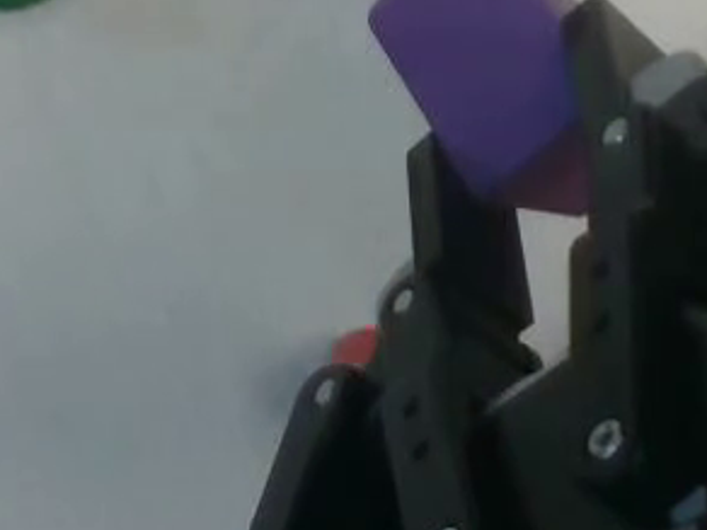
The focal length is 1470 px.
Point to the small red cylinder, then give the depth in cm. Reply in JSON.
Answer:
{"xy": [352, 342], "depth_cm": 44.9}

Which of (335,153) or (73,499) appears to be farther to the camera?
(73,499)

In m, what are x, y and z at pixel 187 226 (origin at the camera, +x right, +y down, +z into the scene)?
(-0.049, -0.011, 0.437)

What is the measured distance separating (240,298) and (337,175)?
0.054 meters

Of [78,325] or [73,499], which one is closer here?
[78,325]

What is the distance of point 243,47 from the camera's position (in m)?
0.404

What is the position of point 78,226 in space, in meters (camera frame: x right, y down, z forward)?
(-0.082, -0.012, 0.439)

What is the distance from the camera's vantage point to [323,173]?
0.425 m

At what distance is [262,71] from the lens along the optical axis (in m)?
0.408

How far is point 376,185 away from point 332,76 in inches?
1.42

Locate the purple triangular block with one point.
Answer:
[487, 47]

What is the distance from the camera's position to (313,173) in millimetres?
425

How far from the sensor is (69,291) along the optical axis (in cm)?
45.3

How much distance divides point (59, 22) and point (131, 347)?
109 mm

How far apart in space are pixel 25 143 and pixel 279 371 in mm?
106

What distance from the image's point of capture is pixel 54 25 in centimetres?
40.5

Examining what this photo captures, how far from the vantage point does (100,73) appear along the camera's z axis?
411 mm

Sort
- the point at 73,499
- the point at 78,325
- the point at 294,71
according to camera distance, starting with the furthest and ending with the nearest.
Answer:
1. the point at 73,499
2. the point at 78,325
3. the point at 294,71

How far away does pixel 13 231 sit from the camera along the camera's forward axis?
1.450ft
